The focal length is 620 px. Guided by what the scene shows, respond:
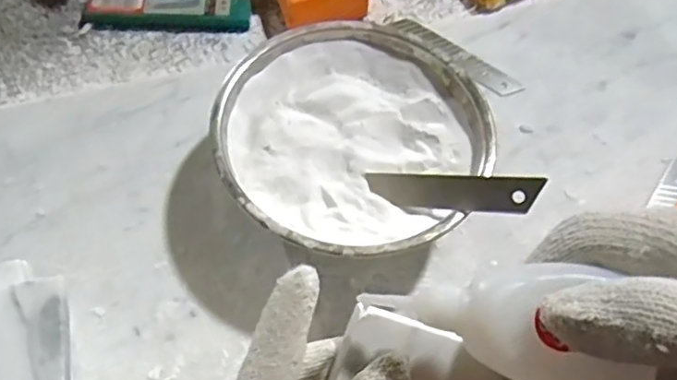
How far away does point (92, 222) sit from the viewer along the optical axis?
0.35 m

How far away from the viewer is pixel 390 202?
327mm

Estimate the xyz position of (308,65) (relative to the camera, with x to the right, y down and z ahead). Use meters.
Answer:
(-0.018, -0.074, 0.366)

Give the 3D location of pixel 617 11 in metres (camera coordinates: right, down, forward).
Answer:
(0.210, -0.135, 0.474)

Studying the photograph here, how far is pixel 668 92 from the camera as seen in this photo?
432 millimetres

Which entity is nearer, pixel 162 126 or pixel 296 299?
pixel 296 299

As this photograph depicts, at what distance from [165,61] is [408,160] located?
190 mm

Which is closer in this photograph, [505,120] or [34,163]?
[34,163]

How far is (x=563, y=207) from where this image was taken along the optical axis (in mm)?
373

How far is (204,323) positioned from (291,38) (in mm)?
169

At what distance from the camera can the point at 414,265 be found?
13.75 inches

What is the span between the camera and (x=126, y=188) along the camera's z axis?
359mm

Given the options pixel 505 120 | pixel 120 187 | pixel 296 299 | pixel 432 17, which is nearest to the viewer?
pixel 296 299

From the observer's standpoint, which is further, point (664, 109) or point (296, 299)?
point (664, 109)

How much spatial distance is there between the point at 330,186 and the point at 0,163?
7.87 inches

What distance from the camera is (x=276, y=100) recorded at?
351 millimetres

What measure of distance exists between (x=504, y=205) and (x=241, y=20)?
9.47 inches

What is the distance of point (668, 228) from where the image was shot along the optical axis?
214mm

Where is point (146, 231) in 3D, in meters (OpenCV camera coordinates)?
(-0.109, 0.024, 0.346)

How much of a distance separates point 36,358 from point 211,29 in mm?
267

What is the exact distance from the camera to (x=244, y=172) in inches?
12.64

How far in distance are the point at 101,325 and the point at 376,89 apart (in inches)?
7.98

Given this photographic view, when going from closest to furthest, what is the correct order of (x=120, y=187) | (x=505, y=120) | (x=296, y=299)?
(x=296, y=299) < (x=120, y=187) < (x=505, y=120)
